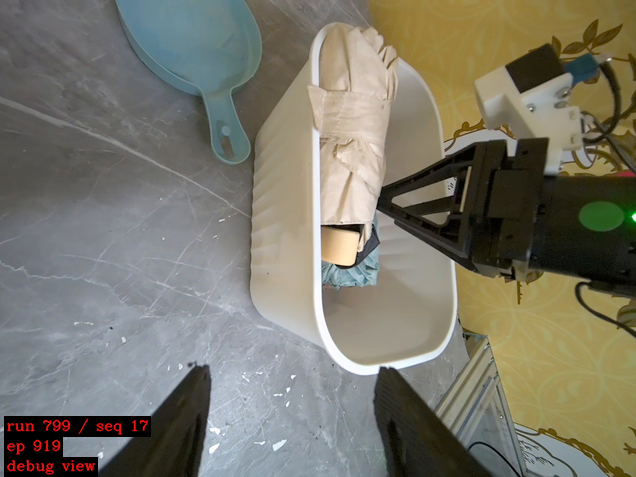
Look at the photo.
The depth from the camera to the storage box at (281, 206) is 8.5 in.
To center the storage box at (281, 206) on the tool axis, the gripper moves 0.2 in left and 0.3 in up.
